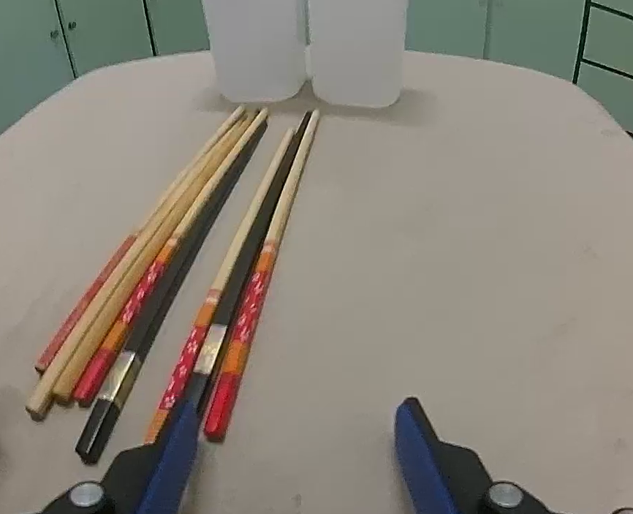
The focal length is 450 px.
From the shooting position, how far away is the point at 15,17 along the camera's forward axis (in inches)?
42.10

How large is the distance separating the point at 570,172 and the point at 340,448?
0.224m

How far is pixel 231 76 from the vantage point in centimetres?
31.9

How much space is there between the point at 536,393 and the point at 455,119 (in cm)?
21.9

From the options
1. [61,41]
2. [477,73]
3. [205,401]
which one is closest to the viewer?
[205,401]

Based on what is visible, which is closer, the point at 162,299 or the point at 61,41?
the point at 162,299

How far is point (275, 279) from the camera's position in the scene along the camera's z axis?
178 millimetres

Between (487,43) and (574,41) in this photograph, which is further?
(487,43)

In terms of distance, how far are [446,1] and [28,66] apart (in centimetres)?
151.8

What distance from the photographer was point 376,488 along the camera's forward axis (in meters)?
0.112

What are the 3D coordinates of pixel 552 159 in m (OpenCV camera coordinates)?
(0.152, -0.066, 0.257)

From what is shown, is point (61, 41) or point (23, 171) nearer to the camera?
point (23, 171)

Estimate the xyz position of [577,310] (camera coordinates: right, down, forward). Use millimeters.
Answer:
(107, 19, 160)

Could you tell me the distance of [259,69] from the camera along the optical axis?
31.3cm

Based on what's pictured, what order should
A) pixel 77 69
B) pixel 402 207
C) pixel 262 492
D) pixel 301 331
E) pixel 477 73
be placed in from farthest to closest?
1. pixel 77 69
2. pixel 477 73
3. pixel 402 207
4. pixel 301 331
5. pixel 262 492

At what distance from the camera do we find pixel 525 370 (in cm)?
14.1

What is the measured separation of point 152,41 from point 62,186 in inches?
69.51

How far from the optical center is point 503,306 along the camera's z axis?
164 millimetres

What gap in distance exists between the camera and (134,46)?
1593 millimetres

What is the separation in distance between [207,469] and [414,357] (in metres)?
0.077

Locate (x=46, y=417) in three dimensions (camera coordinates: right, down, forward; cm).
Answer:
(-9.4, 5.4, 12.8)

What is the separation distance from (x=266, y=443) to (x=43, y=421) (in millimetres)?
80

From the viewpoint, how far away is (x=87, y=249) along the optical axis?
19.9cm
